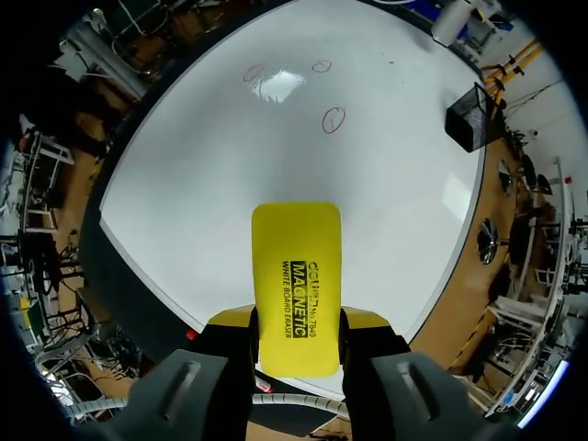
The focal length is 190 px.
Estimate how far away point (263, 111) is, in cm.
23.5
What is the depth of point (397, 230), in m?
0.228
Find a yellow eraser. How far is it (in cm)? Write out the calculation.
Pixel: (297, 236)
Endpoints: (254, 289), (340, 289)
Size in the image = 340 − 254 = 86 px
Physical size ≈ 4.3 cm
Distance from the camera = focal length × physical size ÷ size in the image = 190 × 4.3 ÷ 86 = 9.5 cm
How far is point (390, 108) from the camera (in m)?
0.235
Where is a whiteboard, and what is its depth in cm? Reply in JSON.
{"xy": [319, 103], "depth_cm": 23.5}
